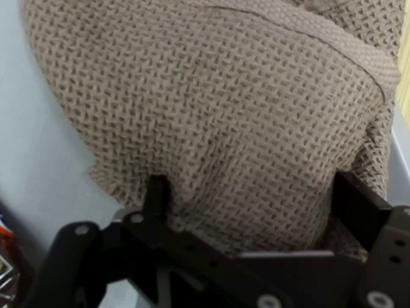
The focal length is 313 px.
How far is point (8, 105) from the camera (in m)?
0.153
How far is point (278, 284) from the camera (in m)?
0.086
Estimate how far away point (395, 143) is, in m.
0.176
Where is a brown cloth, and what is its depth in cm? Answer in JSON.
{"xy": [214, 107], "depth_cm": 14.1}
